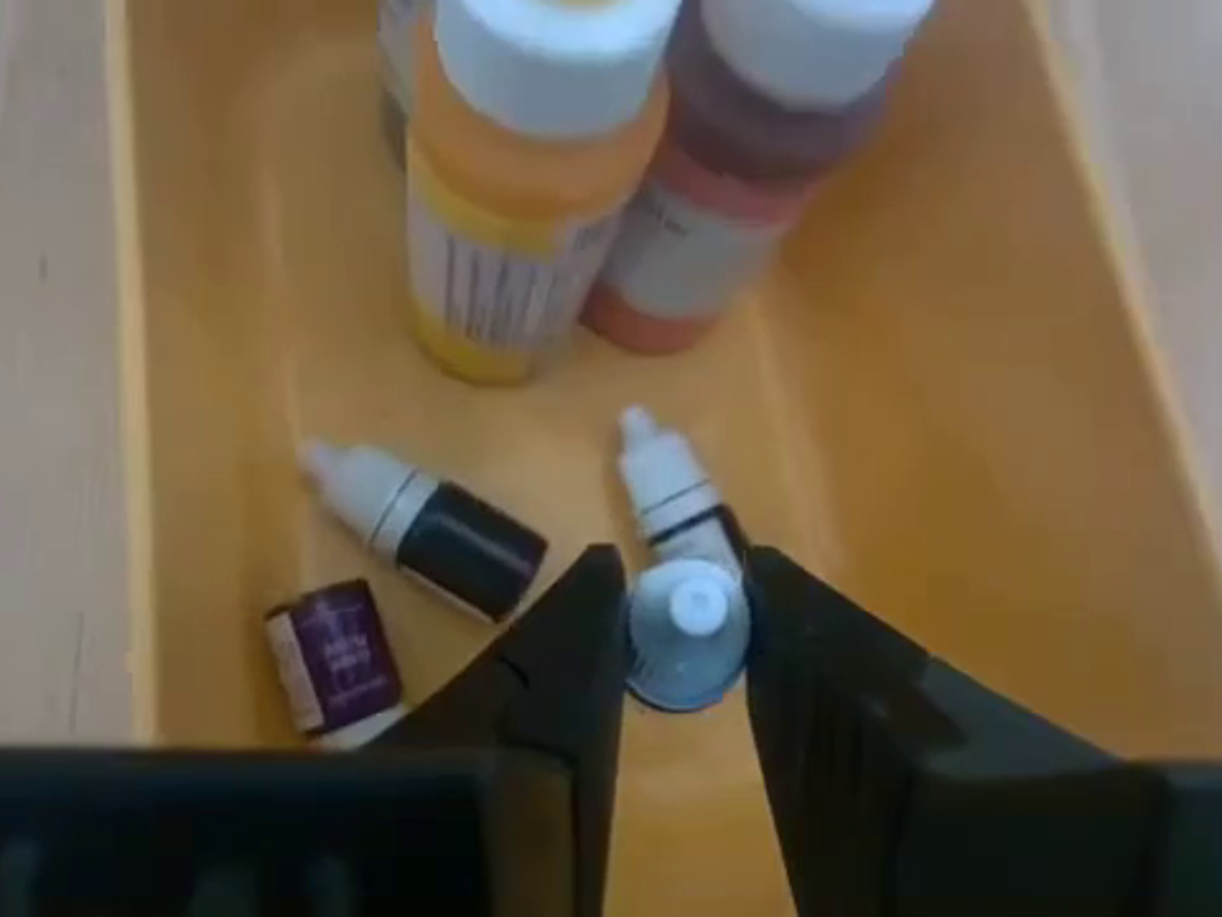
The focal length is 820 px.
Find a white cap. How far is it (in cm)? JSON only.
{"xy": [553, 62], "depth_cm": 8.7}
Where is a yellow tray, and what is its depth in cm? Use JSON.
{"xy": [915, 403], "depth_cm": 15.6}
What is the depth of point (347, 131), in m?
0.179
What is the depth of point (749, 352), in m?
0.179
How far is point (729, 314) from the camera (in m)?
0.179
